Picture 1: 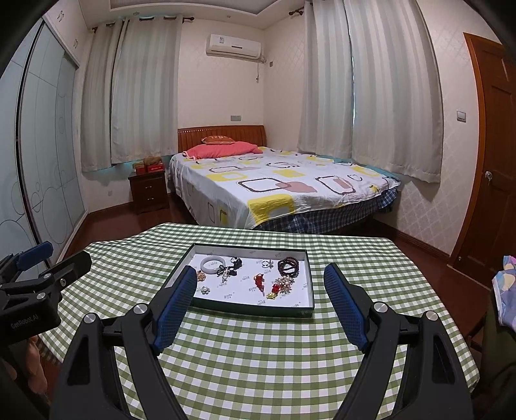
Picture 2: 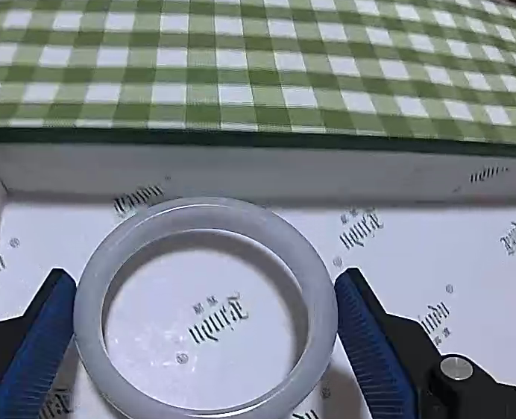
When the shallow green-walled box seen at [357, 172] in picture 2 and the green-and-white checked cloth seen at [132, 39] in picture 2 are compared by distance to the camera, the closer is the shallow green-walled box.
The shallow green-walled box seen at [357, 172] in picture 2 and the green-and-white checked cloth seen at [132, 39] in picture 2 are thirteen centimetres apart.
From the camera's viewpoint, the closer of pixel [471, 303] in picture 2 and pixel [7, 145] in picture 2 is pixel [7, 145] in picture 2.
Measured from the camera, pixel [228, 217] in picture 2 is fourteen centimetres away.
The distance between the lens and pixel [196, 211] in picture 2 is fourteen centimetres.
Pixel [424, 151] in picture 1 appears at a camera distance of one hundred ten centimetres.
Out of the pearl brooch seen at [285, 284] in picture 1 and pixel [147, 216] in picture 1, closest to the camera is the pearl brooch seen at [285, 284] in picture 1.
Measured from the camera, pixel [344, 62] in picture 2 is twenty-three centimetres away.
